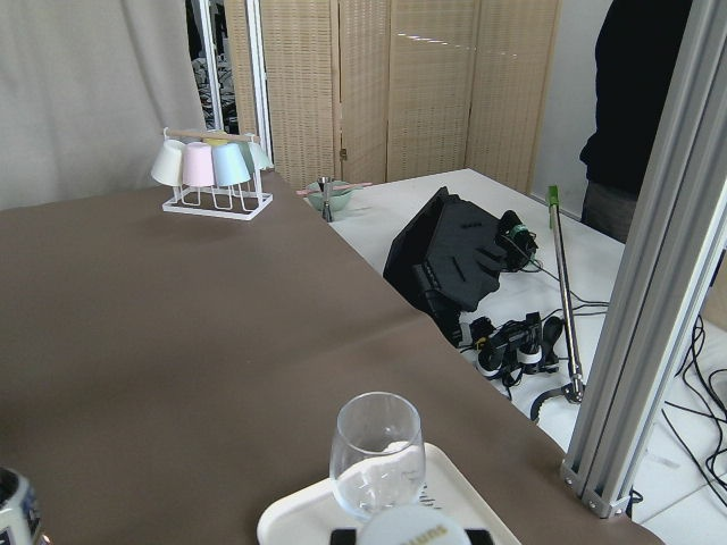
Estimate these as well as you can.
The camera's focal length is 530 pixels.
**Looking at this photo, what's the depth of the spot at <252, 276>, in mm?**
978 millimetres

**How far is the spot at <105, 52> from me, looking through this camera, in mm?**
1720 millimetres

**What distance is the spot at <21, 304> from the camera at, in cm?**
89.7 centimetres

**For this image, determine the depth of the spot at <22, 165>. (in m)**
1.745 metres

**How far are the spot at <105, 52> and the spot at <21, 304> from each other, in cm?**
116.1 centimetres

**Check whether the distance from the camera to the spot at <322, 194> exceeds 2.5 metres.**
no

